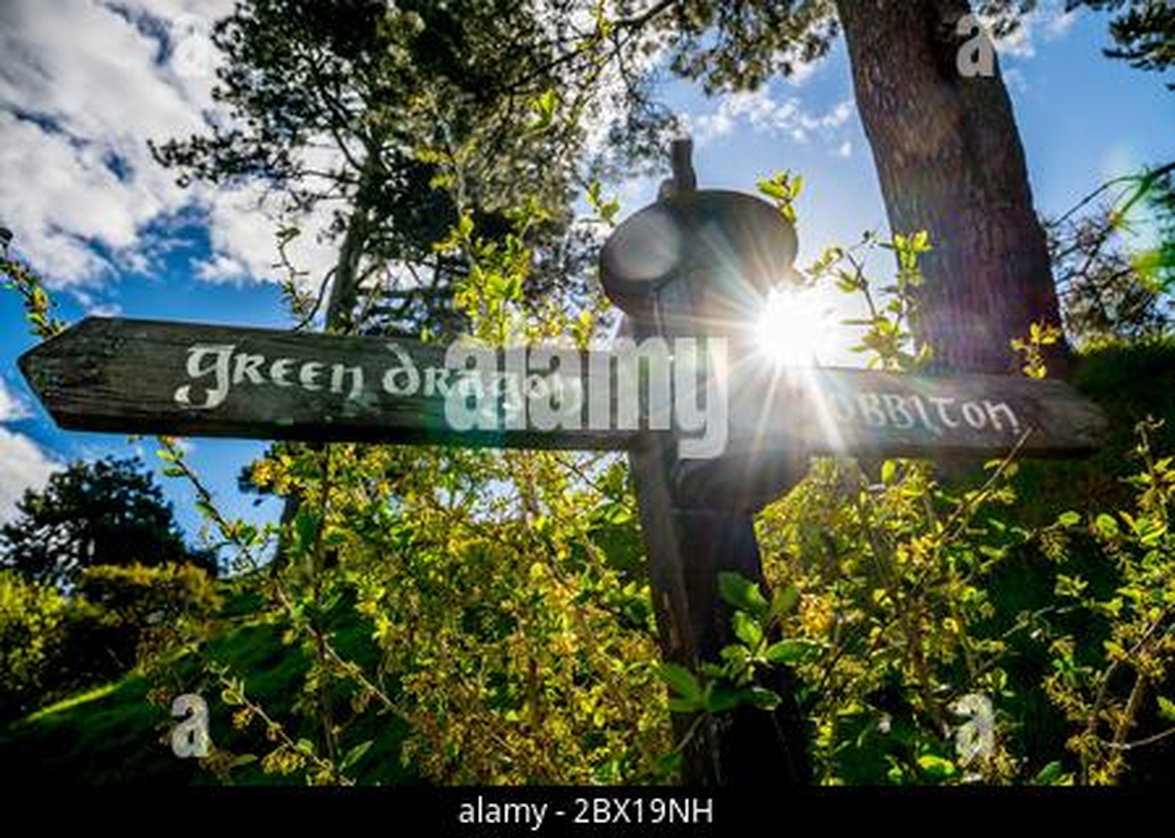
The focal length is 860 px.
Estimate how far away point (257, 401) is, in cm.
102.3
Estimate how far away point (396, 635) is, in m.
1.387
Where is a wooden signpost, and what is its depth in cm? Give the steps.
Pixel: (595, 412)
Endpoints: (22, 357), (1082, 451)
Apparent size = √((1082 − 22)² + (451 − 357)²) = 1064 px
True size ≈ 135.0 cm
Distance from the camera = focal length × true size / apparent size = 860 × 135.0 / 1064 = 109.1 cm
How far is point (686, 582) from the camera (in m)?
1.064
